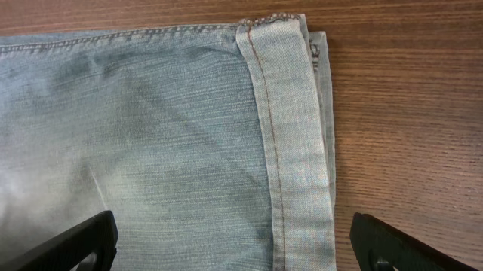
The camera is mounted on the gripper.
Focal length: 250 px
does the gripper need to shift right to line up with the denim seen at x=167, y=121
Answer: No
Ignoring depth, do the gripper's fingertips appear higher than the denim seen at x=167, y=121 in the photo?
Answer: No
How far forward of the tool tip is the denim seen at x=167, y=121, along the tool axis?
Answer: ~0.086 m
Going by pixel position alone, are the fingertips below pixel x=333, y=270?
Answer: No
